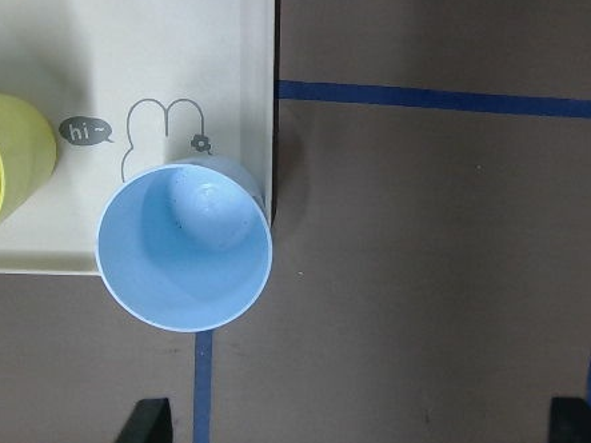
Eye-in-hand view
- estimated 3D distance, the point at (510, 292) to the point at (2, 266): 0.297 m
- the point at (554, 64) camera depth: 0.331 m
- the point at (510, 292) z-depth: 0.368 m
